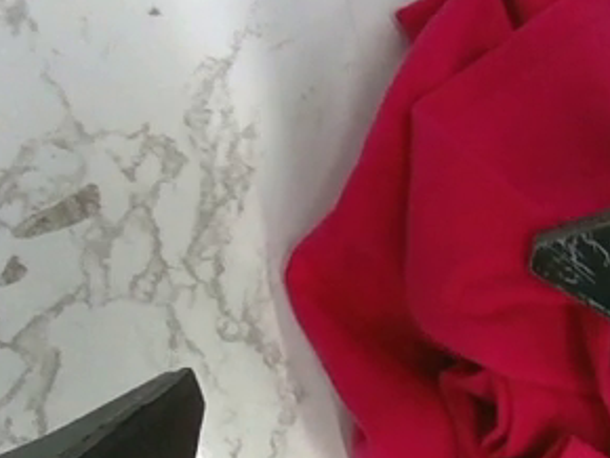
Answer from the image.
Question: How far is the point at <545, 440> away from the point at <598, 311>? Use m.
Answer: 0.051 metres

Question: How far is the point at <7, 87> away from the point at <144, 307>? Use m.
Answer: 0.073 metres

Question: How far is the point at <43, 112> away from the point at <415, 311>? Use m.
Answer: 0.123 metres

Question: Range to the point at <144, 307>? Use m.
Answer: 0.259 metres

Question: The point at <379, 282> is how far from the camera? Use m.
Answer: 0.264 metres

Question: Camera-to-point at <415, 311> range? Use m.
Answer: 0.244 metres

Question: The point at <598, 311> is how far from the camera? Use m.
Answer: 0.220 metres

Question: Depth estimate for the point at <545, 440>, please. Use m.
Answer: 0.247 metres

